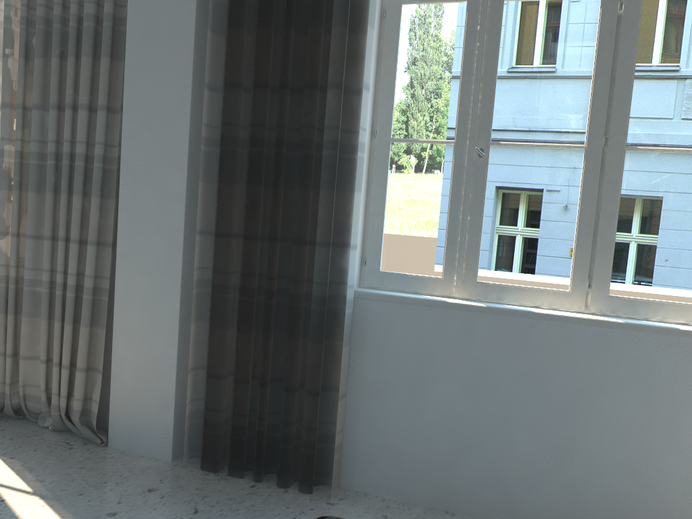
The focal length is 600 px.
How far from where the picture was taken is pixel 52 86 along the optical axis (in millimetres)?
3024

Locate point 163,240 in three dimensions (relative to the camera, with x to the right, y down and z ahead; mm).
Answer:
(-868, -128, 2847)

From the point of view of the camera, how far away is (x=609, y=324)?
236 centimetres

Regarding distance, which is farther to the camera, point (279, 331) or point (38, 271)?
point (38, 271)

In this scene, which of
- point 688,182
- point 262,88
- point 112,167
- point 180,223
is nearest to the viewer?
point 688,182

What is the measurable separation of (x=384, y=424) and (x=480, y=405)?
441 millimetres

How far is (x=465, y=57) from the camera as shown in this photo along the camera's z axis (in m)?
2.58

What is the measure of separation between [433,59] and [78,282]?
6.78ft

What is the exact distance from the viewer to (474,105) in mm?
2566

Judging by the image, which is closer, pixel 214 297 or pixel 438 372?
pixel 438 372

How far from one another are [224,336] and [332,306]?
527 millimetres

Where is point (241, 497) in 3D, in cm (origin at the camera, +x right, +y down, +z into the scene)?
(-45, 100, 260)

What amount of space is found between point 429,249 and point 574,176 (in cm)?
68

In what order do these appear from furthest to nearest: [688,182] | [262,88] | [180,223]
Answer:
[180,223], [262,88], [688,182]

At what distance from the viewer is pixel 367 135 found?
8.77 ft

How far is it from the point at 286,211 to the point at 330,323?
0.55 m

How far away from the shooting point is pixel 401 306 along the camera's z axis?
2.63 metres

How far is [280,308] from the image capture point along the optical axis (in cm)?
278

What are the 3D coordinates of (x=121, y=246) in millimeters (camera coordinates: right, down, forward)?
(-1092, -98, 2922)

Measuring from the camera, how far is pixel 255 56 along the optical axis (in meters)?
2.63

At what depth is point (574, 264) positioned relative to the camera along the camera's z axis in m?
2.49

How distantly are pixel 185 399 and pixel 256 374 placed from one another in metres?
0.43

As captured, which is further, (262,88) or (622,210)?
(262,88)
